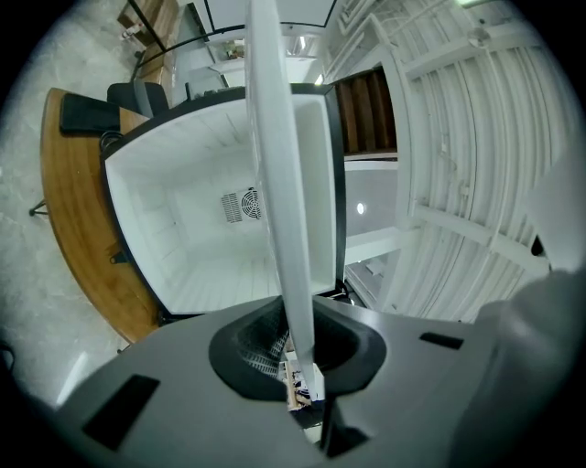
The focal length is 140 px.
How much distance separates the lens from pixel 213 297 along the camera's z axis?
0.954 ft

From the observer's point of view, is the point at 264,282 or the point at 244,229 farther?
the point at 244,229

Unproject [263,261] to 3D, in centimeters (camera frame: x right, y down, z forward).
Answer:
(-9.2, 9.3, 41.0)

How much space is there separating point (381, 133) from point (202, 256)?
222.1 centimetres

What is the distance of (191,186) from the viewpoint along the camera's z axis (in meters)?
0.342

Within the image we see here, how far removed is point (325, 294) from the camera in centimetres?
28.5

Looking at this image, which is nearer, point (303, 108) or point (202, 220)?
point (303, 108)

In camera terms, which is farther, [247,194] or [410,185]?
[410,185]

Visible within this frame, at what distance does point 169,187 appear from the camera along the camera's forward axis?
321 millimetres

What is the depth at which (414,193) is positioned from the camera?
1213mm

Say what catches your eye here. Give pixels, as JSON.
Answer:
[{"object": "shelf", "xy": [279, 174]}]

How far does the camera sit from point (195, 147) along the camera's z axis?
26.8 centimetres

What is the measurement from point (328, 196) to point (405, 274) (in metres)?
2.326

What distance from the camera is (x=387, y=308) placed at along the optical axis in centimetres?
202.4

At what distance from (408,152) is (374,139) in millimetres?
611

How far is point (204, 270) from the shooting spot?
1.262ft

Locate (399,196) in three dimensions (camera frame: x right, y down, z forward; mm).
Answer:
(1283, -418, 1408)

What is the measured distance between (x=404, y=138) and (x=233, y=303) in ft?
6.445
